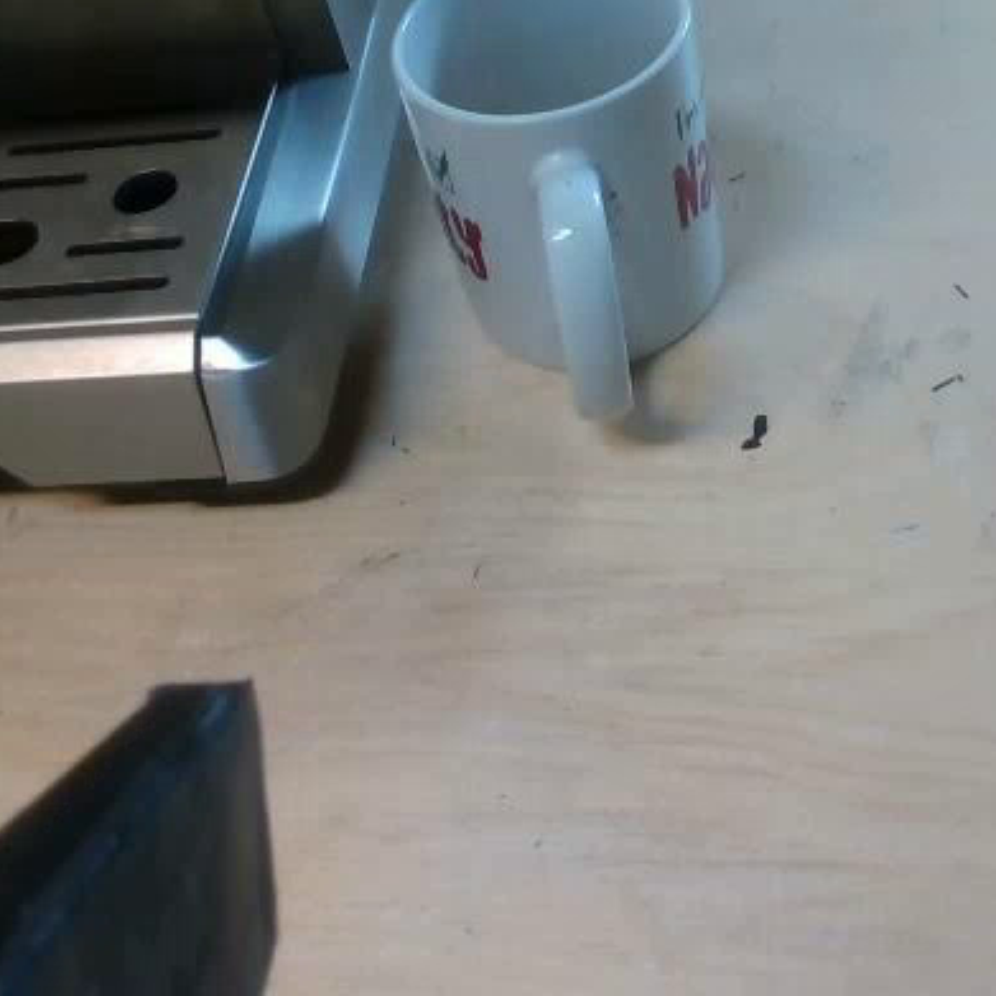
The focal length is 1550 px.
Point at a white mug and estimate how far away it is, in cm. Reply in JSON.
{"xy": [566, 182], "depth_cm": 38.9}
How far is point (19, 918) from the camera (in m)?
0.08
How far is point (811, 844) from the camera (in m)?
0.35
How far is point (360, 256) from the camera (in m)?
0.47
